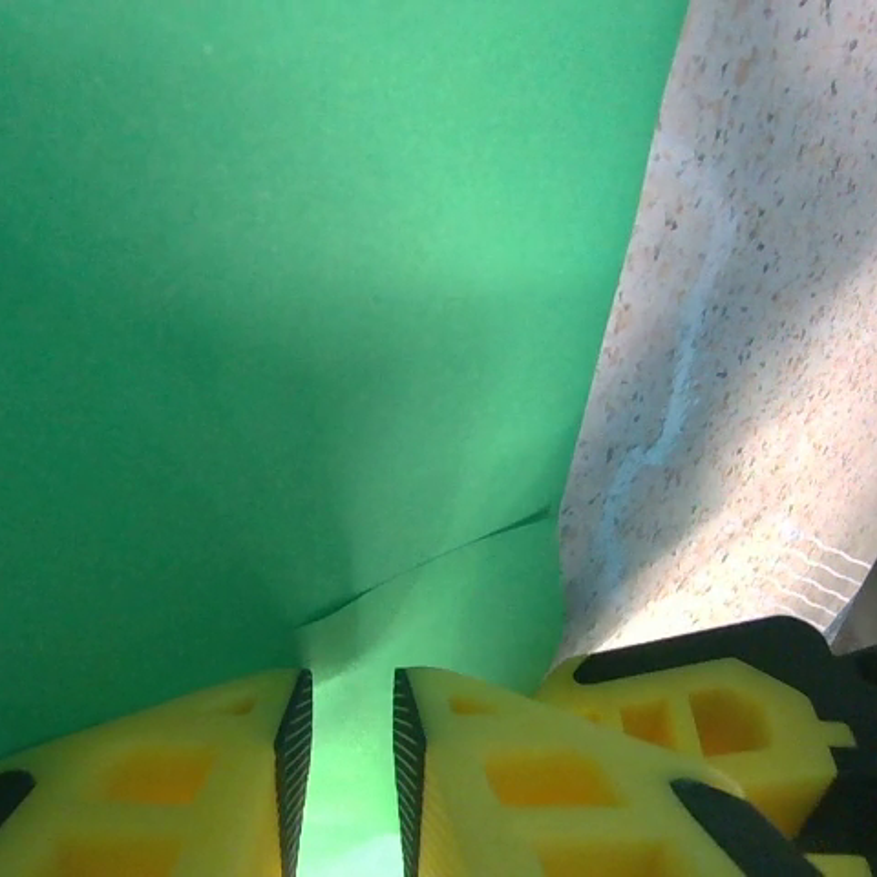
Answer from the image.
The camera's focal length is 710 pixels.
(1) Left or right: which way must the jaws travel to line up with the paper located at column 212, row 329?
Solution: left
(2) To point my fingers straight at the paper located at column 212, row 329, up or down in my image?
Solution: up
